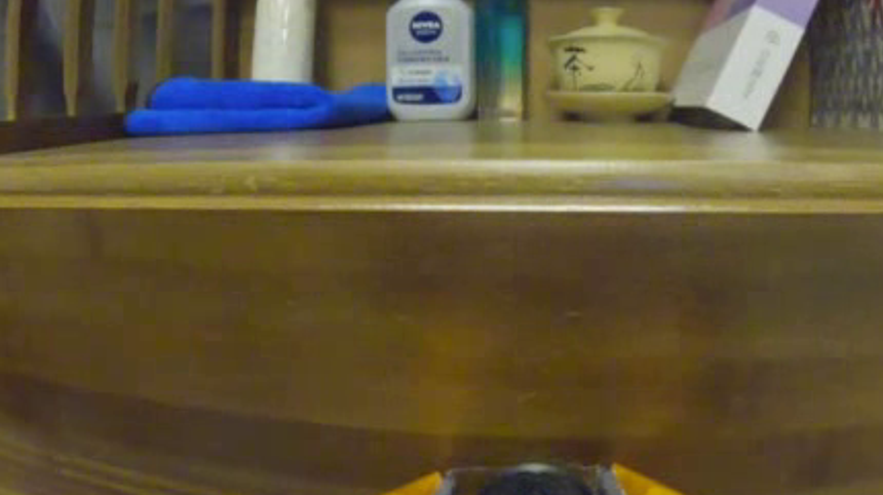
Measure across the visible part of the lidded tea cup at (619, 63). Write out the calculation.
Real span ≈ 7.3 cm
Opposite edges: (551, 63), (664, 63)
Apparent span = 664 - 551 = 113 px
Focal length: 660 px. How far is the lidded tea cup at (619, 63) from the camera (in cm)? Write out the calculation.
Depth = focal length × real span / apparent span = 660 × 7.3 / 113 = 42.6 cm
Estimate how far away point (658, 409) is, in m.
0.14
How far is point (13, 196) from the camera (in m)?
0.14
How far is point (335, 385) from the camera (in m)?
0.14
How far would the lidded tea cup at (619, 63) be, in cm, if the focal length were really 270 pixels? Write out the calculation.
Depth = focal length × real span / apparent span = 270 × 7.3 / 113 = 17.4 cm
